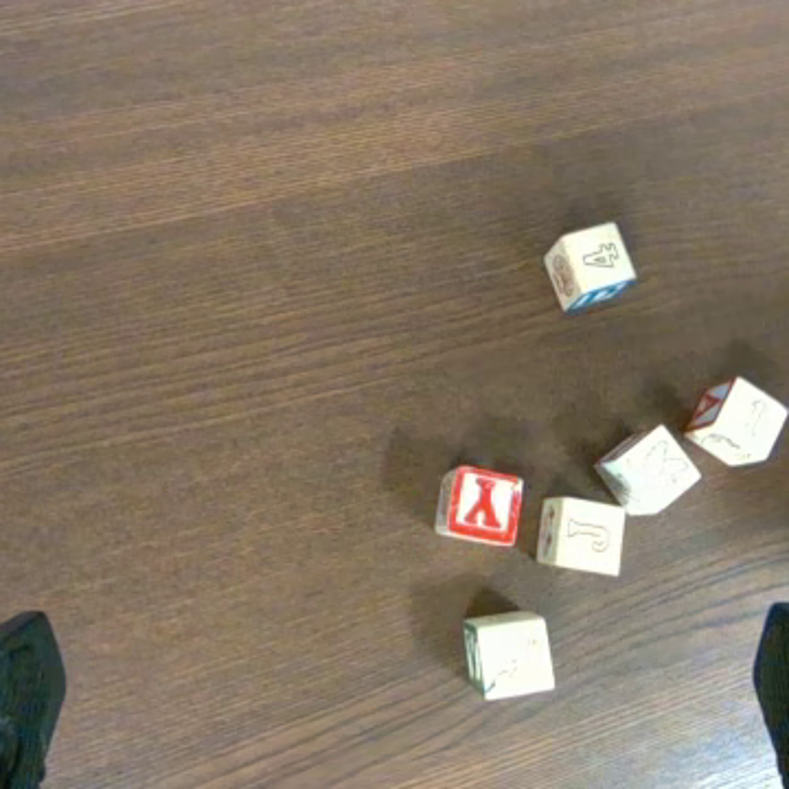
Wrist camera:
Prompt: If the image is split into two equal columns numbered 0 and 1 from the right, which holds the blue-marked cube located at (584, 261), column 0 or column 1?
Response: column 0

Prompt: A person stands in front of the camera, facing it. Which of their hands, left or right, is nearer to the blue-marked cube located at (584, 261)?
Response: left

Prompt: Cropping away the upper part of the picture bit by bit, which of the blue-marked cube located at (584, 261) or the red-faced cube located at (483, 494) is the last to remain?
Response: the red-faced cube

